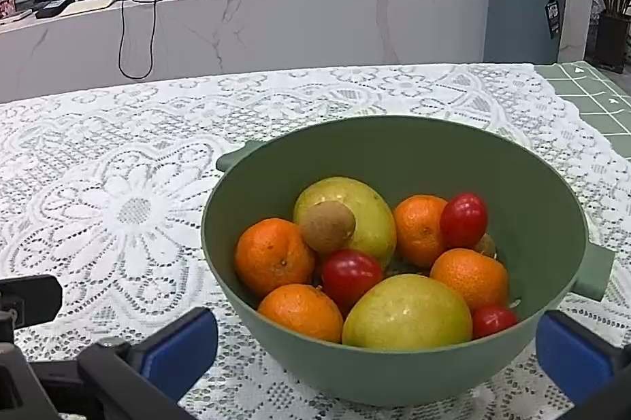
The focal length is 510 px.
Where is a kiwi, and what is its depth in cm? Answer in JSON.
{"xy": [327, 225], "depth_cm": 26.3}
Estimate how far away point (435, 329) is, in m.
0.22
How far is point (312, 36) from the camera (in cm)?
161.7
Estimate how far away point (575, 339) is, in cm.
10.9
